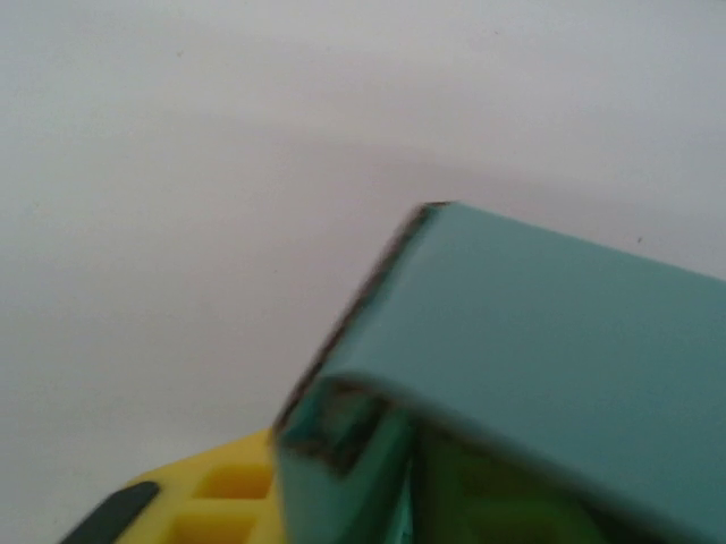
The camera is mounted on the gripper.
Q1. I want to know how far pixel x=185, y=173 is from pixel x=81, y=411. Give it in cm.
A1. 10.4 cm.

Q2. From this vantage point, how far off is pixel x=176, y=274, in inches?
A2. 7.1 in.

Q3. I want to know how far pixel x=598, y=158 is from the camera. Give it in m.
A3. 0.264 m.

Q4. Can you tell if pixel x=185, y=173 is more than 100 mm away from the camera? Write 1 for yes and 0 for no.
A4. 1

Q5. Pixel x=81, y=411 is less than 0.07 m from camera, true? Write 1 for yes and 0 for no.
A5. 0

